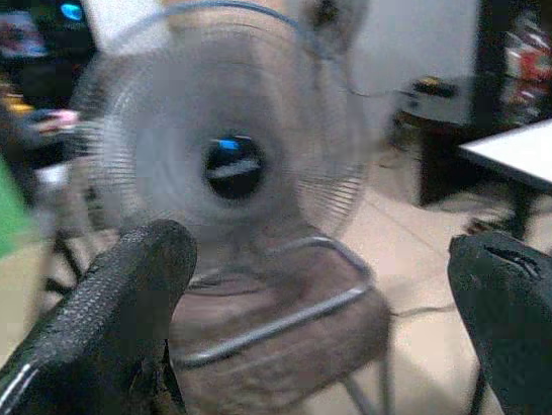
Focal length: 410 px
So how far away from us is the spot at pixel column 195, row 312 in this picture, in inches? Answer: Around 29 in.
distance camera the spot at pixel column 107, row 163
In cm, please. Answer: Around 56 cm.
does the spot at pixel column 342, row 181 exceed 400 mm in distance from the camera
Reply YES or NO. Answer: YES.
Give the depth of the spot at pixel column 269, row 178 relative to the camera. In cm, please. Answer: Around 59 cm.
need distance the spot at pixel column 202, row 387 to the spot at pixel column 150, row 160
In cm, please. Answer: Around 35 cm.
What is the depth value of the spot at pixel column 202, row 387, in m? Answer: Around 0.62 m.
